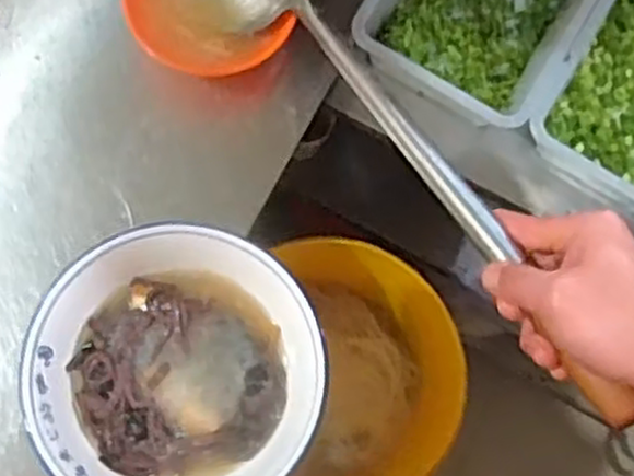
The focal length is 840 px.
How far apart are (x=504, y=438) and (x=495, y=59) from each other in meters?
0.853

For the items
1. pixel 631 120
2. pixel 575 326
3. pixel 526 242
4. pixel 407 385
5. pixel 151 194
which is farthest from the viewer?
pixel 407 385

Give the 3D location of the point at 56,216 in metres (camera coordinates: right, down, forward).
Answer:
(-0.220, -0.018, 0.698)

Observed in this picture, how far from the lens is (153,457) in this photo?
0.585 metres

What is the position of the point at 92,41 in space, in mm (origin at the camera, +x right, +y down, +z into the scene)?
(-200, -176, 735)

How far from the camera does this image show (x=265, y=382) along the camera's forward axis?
601 mm

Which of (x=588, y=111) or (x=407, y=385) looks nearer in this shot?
(x=588, y=111)

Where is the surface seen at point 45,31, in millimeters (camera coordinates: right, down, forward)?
(-242, -184, 731)

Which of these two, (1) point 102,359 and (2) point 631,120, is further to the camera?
(2) point 631,120

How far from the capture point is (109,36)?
0.736 meters

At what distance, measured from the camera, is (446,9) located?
2.639 ft

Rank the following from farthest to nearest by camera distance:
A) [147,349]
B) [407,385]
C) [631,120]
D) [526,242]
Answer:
[407,385] → [631,120] → [147,349] → [526,242]

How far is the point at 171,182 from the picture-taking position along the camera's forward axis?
0.712 m

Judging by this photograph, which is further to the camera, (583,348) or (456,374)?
(456,374)

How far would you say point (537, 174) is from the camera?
0.791 meters

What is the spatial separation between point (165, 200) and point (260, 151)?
9.2 centimetres

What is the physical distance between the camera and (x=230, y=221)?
2.320 feet

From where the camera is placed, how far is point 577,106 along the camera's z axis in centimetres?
75.3

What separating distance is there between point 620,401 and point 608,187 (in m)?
0.301

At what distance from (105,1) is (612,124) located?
47.2cm

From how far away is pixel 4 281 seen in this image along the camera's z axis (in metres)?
0.682

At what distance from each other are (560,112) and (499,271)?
0.281m

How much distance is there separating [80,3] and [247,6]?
0.158 m
